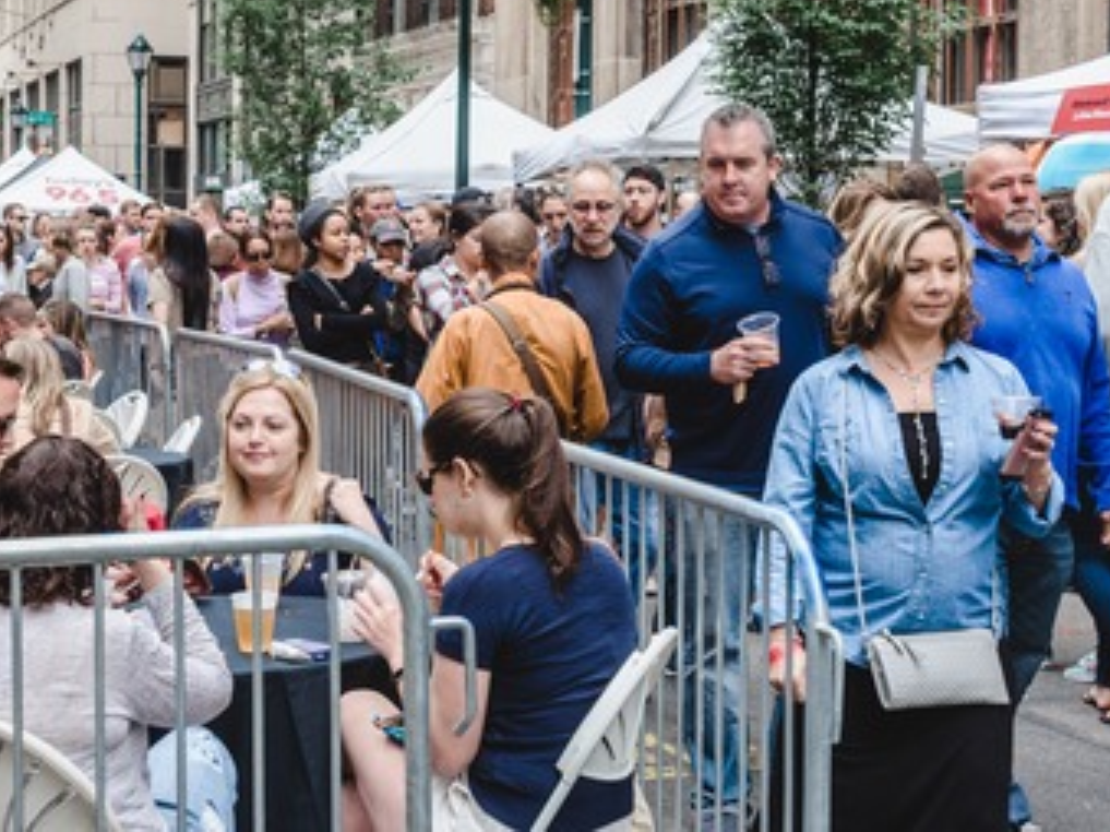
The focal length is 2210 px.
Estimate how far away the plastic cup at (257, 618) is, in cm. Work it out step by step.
Opposite edges: (251, 589), (251, 654)
True size ≈ 15.6 cm
Size in pixels = 654 - 589 = 65 px
Distance from the camera = focal length × true size / size in pixels = 2210 × 15.6 / 65 = 530.4 cm
